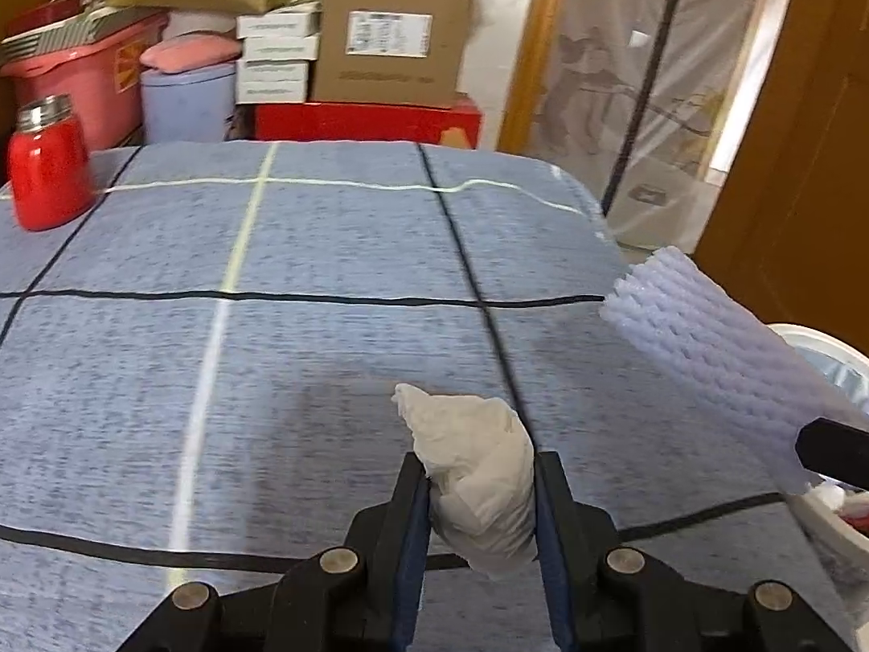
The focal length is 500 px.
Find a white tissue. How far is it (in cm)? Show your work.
Pixel: (474, 448)
Opposite edges: (430, 486), (533, 454)
Size in the image = √((533 − 430)² + (486 − 454)²) = 108 px
Physical size ≈ 2.4 cm
Distance from the camera = focal length × physical size / size in the image = 500 × 2.4 / 108 = 11.1 cm
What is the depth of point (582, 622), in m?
0.068
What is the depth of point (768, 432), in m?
0.160
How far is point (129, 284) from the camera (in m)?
0.250
